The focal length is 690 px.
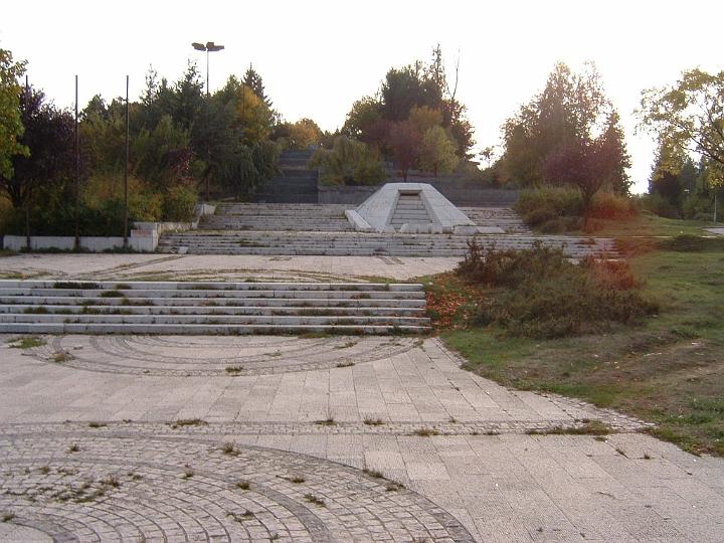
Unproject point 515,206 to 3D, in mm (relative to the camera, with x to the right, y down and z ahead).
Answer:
(7872, -3329, 35281)

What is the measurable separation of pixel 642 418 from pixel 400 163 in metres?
45.2

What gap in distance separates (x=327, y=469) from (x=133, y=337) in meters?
6.92

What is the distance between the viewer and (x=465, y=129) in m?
60.6

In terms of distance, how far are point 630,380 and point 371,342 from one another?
429 centimetres

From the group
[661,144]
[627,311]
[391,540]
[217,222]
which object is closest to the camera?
[391,540]

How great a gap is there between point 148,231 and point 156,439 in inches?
733

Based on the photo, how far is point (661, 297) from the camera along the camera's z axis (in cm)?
1135

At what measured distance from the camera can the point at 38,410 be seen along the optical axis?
6.72 meters

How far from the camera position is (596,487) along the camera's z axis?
15.6ft

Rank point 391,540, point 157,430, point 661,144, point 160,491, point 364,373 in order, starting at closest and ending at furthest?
point 391,540 < point 160,491 < point 157,430 < point 364,373 < point 661,144

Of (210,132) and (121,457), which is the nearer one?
(121,457)

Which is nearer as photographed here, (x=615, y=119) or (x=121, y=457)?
(x=121, y=457)

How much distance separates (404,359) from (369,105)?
52629mm

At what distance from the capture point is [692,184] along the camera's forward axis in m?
55.2

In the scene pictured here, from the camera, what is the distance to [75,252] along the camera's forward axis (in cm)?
2250

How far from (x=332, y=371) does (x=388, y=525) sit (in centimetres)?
468

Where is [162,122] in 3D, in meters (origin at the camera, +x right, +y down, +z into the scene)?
(-8.43, -6.30, 29.02)

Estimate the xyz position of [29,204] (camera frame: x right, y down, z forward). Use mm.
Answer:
(-11083, -2230, 22922)

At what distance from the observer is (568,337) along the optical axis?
984 centimetres

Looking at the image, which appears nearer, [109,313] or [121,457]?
[121,457]

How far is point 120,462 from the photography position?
524 centimetres

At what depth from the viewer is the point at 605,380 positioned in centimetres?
779
